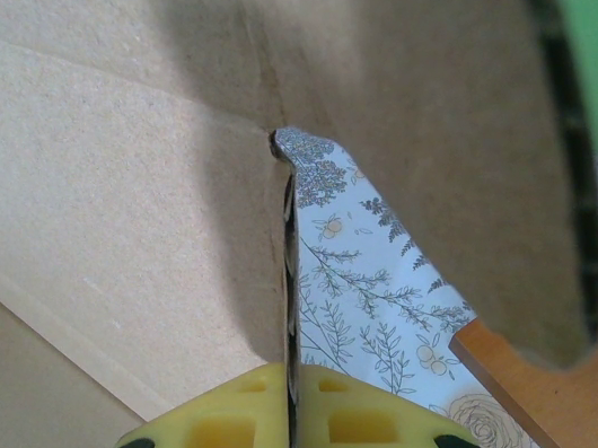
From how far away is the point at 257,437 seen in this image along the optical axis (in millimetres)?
65

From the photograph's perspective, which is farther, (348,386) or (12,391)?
(12,391)

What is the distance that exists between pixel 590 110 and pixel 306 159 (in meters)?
0.263

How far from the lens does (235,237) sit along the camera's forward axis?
0.083m

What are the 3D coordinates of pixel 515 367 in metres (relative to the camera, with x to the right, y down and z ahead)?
(0.110, 0.073, 0.226)

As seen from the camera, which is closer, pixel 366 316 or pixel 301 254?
pixel 366 316

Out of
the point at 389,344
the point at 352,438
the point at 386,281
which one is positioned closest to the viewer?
the point at 352,438

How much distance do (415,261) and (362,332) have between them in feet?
0.198

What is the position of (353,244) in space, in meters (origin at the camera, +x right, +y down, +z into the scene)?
(0.037, 0.014, 0.303)

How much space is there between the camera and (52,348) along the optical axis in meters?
0.279

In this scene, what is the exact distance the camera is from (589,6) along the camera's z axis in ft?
0.290

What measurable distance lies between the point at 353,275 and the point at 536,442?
0.130 metres

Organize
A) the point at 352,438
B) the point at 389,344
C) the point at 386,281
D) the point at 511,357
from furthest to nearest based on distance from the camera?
the point at 386,281, the point at 389,344, the point at 511,357, the point at 352,438

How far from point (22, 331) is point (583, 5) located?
33.5 centimetres

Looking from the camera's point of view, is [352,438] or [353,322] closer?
[352,438]

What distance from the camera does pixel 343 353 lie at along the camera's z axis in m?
0.259

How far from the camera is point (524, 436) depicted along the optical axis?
8.77 inches

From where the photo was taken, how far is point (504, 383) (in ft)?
0.729

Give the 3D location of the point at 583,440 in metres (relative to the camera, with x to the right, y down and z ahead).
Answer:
(0.130, 0.099, 0.204)

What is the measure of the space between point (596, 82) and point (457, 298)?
0.192 m

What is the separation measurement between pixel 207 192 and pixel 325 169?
0.271 m

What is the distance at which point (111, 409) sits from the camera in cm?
25.2

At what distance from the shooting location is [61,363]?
0.273m
